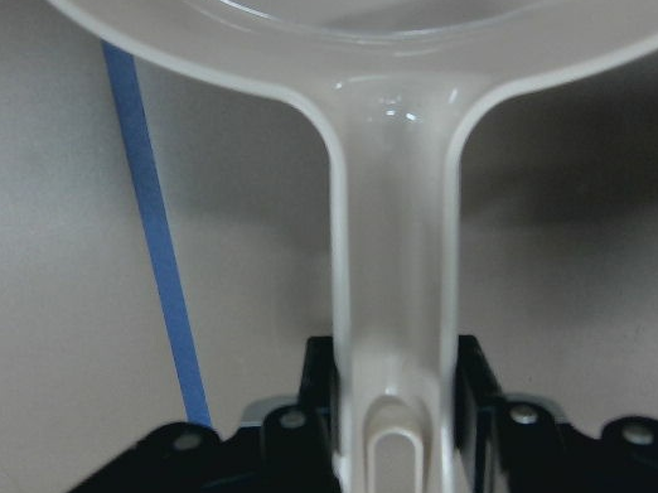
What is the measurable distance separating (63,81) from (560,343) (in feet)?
0.668

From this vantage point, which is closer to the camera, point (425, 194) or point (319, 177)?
point (425, 194)

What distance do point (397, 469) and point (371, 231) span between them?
0.120 metres

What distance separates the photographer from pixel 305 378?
132mm

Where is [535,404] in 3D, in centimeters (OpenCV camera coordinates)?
(3.9, 3.0, 11.3)

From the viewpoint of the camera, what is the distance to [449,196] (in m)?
0.145

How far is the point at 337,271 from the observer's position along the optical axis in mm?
150

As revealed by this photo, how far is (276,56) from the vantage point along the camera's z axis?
0.569 feet

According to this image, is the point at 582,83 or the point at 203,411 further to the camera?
the point at 203,411

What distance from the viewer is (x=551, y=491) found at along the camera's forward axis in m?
0.080

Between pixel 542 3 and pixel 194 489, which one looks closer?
pixel 194 489

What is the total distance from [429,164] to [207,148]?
91 mm

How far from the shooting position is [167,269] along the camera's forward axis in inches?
8.95

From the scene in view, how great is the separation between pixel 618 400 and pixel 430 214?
137 mm

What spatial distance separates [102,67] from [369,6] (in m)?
0.092

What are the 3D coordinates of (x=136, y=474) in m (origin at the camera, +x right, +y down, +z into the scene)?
(-0.030, 0.036, 0.096)

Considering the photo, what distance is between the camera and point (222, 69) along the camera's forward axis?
14.2cm

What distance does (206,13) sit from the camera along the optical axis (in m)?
0.183

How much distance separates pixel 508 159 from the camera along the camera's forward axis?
0.653 feet

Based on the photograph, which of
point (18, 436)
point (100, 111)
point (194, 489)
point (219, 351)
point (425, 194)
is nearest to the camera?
point (194, 489)

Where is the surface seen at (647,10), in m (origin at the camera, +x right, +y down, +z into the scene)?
(0.082, -0.061, 0.147)

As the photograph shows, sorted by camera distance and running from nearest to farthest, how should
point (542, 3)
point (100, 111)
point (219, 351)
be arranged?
point (542, 3) → point (100, 111) → point (219, 351)

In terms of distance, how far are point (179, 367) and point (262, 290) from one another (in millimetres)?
51
